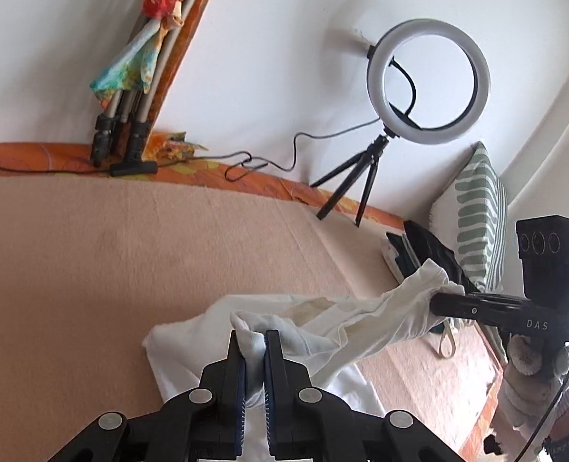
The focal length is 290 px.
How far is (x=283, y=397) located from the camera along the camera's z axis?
77 millimetres

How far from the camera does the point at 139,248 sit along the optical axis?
26.5 centimetres

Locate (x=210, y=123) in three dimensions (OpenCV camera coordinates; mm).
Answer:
(-110, -170, 426)

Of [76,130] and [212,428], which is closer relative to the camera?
[212,428]

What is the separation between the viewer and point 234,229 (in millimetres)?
368

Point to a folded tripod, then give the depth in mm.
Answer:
(137, 137), 329 mm

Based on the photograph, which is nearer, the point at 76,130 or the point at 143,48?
the point at 143,48

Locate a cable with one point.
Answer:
(23, 171)

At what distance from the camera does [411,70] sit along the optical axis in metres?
0.439

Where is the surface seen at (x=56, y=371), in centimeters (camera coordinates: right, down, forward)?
(-15.7, 9.4, 14.0)

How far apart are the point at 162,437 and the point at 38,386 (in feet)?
0.534

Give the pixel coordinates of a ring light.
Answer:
(427, 81)

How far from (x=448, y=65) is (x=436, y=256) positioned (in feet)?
1.258

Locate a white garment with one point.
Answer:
(379,323)

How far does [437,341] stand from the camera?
1.458 feet

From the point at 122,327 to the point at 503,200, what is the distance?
138.5 centimetres

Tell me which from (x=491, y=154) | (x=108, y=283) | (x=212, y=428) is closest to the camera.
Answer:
(x=212, y=428)

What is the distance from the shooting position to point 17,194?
22.0 centimetres

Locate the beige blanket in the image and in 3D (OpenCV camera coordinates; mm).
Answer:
(46,280), at (-198, 36, 183)

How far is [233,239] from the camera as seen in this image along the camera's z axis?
1.154 feet

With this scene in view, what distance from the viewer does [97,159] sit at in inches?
12.29

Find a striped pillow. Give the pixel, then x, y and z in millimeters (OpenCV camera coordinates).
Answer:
[479,214], at (624, -71, 784)

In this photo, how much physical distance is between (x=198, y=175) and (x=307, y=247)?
195 millimetres
